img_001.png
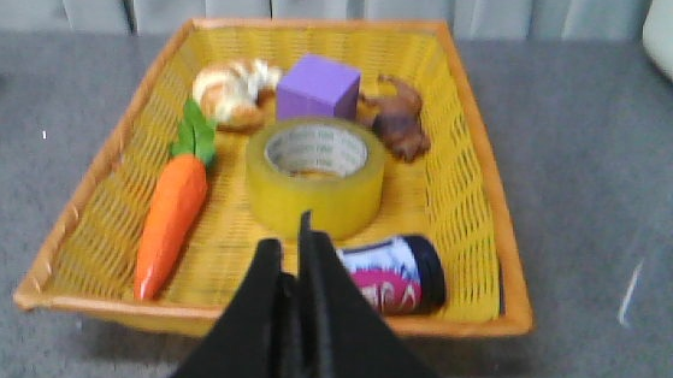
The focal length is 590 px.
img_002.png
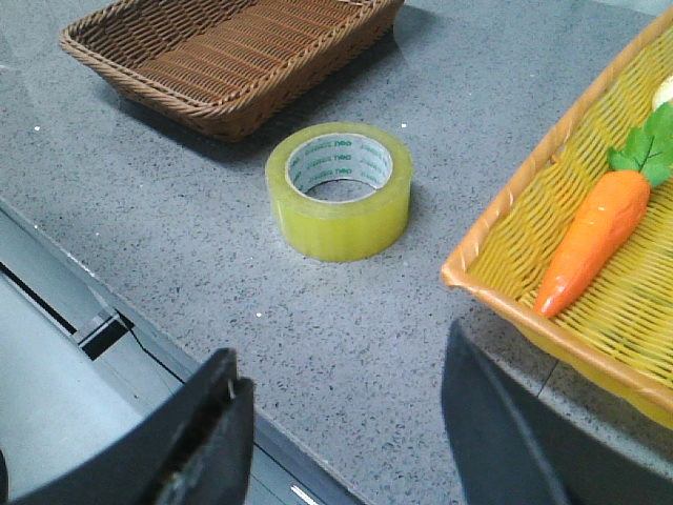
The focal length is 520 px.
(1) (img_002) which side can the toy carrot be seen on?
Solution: right
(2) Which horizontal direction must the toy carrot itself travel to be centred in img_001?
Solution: right
